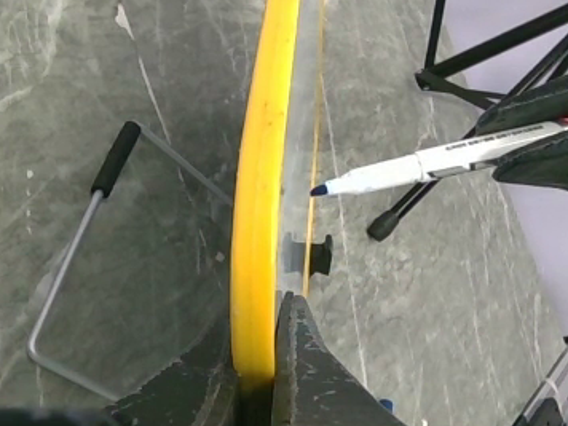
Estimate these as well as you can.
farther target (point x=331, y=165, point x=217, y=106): Point x=331, y=165
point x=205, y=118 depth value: 42.7 cm
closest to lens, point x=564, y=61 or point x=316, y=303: Point x=316, y=303
